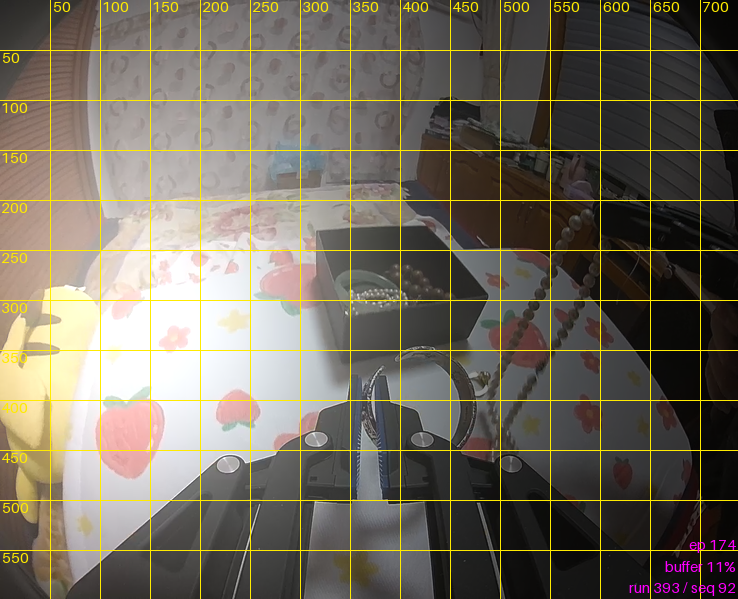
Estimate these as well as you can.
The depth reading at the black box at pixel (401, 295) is 28.2 cm.
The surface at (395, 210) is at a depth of 117.3 cm.
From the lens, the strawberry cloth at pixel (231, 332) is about 24.5 cm away.
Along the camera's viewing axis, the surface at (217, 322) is 25.1 cm out.
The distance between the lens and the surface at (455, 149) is 166.3 cm.
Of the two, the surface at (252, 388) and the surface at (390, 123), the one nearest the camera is the surface at (252, 388).
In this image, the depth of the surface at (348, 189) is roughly 126.9 cm.
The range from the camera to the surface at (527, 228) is 130.0 cm.
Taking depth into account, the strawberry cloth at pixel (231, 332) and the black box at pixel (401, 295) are 17.0 cm apart.
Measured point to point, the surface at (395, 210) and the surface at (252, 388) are 111.1 cm apart.
